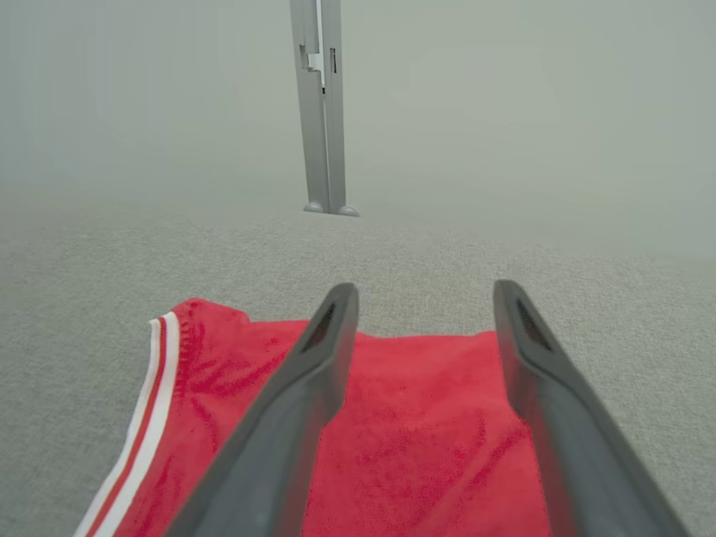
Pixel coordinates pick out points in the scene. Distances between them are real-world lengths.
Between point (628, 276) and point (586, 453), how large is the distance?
0.36 m

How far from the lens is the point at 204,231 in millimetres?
423

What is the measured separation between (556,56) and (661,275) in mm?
381

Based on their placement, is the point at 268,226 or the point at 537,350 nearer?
the point at 537,350

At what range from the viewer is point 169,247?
394mm

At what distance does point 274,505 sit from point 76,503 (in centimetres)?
19.7

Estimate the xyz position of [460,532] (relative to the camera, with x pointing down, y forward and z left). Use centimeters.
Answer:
(9.4, 14.9, -3.7)

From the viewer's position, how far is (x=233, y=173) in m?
0.82

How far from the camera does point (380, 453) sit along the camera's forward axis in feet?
0.58

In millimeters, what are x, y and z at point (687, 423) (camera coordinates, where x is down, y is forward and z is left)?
(90, 223, -189)

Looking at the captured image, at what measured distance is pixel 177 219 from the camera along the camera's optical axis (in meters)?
0.45

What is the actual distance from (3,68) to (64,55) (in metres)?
0.15

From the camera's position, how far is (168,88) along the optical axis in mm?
763

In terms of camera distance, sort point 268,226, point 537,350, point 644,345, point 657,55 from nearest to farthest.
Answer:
point 537,350 → point 644,345 → point 268,226 → point 657,55

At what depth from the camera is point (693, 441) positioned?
0.21 metres

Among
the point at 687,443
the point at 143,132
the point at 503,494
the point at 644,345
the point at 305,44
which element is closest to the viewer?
the point at 503,494

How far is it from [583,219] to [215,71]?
0.67 metres

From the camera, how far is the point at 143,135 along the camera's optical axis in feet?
2.71

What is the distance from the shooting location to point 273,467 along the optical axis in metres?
0.07

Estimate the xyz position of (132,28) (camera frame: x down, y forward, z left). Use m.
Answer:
(-0.395, 0.724, 0.370)

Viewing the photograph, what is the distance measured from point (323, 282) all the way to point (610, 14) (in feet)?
1.81

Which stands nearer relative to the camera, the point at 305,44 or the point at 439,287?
the point at 439,287

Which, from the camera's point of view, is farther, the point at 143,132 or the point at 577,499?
the point at 143,132
